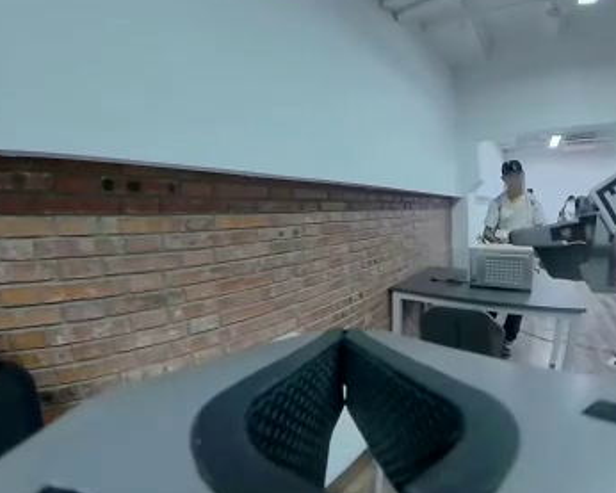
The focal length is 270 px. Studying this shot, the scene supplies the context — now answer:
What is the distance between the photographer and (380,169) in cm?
143.0

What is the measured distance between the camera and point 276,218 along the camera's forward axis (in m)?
1.130

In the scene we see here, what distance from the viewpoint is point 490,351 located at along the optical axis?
3.717ft

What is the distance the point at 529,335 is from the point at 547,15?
3041mm

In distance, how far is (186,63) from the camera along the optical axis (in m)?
0.648

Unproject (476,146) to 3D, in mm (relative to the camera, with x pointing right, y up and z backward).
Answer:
(1964, 1120, -2635)

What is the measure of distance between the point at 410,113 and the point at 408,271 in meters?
1.241

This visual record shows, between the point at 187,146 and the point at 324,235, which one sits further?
the point at 324,235

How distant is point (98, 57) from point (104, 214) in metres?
0.423

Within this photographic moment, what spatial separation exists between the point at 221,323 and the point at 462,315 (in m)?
1.073

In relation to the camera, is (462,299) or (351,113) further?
(462,299)

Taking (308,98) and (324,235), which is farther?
(324,235)

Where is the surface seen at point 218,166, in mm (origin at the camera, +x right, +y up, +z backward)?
(-276, 236, -774)

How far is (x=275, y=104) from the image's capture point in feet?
2.935

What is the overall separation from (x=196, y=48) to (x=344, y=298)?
1330mm

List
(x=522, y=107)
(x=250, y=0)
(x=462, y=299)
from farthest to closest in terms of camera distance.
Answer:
1. (x=522, y=107)
2. (x=462, y=299)
3. (x=250, y=0)

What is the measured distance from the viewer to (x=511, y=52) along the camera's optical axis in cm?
210.2

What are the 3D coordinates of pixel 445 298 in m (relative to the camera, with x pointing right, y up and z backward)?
(0.843, -0.341, -1.552)

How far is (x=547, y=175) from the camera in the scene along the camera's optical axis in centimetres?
378.9

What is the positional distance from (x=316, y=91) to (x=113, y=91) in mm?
785

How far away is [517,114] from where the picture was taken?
7.398 ft

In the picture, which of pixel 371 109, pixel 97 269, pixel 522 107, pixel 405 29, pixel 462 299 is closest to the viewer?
pixel 97 269

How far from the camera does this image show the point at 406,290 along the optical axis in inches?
69.72
